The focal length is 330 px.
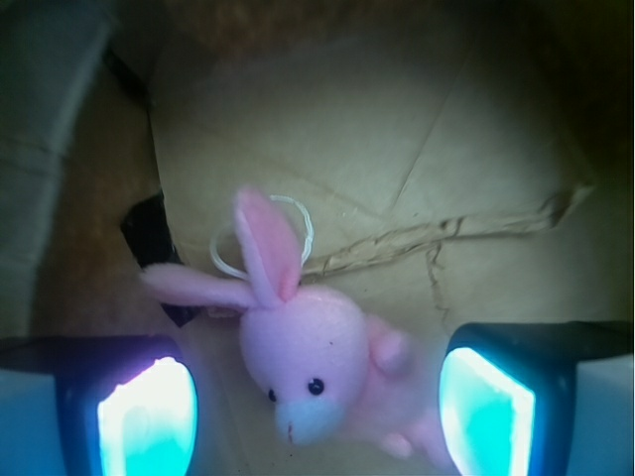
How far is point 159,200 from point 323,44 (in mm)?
89

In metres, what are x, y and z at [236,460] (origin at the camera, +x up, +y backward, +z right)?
(-0.081, -0.117, -0.024)

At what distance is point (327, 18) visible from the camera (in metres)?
0.126

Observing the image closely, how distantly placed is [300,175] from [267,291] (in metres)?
0.057

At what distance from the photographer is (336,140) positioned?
0.125m

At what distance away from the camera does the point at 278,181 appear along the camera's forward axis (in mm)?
122

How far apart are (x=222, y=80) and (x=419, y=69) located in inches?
3.08

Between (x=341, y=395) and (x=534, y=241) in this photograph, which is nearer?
(x=341, y=395)

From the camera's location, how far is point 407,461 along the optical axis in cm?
11.9

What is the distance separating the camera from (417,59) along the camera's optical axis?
0.129 metres

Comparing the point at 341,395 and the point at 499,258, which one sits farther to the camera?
the point at 499,258

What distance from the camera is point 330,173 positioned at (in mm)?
123

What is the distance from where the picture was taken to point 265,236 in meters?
0.078

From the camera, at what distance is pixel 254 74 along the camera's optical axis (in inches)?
4.90

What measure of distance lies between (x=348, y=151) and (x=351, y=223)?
0.092ft

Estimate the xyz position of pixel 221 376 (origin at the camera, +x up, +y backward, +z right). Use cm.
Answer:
(-4.9, -11.9, -2.9)

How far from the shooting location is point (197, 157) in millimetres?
121

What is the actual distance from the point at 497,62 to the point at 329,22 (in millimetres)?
71

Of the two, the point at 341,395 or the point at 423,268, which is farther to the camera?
the point at 423,268

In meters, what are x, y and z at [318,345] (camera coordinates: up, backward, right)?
(-0.025, -0.078, 0.004)

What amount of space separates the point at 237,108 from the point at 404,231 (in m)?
0.078
